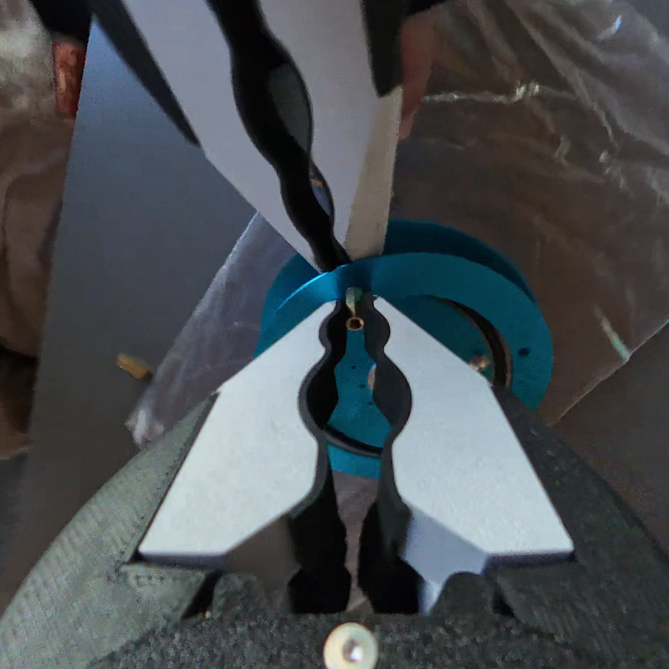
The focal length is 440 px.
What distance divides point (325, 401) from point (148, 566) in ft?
0.17

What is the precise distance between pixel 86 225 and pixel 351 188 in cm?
17.3

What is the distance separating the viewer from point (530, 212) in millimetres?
187

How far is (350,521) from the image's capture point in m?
0.24

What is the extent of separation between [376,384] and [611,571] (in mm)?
60

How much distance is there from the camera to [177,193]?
0.22 meters

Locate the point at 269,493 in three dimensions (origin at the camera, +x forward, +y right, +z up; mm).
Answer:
(72, -10, -27)

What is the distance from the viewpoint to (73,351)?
25.7 centimetres

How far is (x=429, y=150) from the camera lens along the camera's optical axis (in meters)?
0.19

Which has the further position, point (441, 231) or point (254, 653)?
point (441, 231)

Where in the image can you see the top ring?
(458, 281)

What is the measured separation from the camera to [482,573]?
0.06 m

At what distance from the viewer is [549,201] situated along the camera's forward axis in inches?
7.28

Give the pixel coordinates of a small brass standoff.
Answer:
(354, 324)

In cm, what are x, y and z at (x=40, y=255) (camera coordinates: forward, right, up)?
(39.2, -24.8, 6.6)

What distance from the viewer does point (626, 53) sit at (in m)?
0.17

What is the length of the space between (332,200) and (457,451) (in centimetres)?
8.4

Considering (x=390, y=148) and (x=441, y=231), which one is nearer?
(x=390, y=148)
